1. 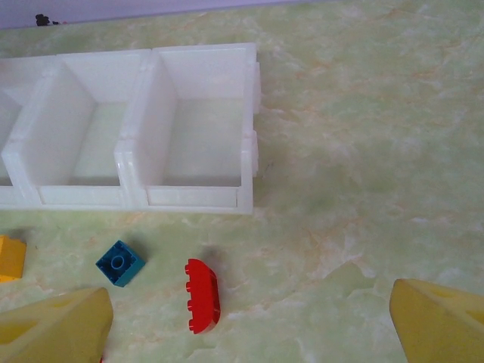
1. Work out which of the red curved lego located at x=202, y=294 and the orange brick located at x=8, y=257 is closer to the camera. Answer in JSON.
{"value": "red curved lego"}
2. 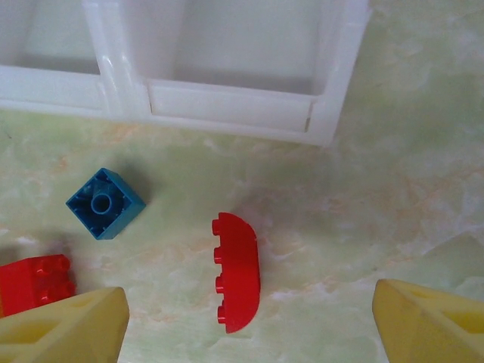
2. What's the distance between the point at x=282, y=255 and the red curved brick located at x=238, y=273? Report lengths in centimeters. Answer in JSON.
{"value_cm": 4.1}
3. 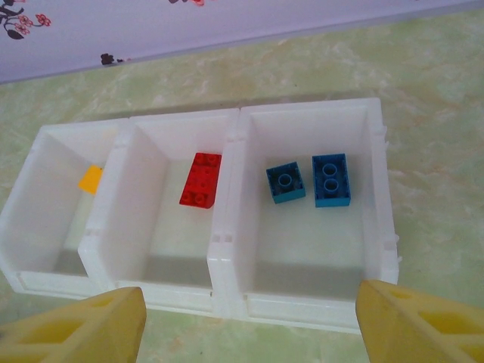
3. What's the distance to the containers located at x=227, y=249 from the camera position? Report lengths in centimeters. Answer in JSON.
{"value_cm": 22.1}
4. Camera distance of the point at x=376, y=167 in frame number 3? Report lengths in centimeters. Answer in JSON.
{"value_cm": 22.0}
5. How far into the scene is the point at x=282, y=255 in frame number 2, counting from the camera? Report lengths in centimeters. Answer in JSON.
{"value_cm": 18.8}
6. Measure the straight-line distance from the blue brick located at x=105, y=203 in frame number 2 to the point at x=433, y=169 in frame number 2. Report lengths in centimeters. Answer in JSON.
{"value_cm": 21.2}
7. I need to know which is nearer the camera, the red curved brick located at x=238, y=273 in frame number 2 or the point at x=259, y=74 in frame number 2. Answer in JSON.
{"value": "red curved brick located at x=238, y=273 in frame number 2"}
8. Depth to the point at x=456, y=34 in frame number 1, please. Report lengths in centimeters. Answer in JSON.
{"value_cm": 40.0}
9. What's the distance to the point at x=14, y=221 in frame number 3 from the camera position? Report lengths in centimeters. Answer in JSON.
{"value_cm": 30.2}
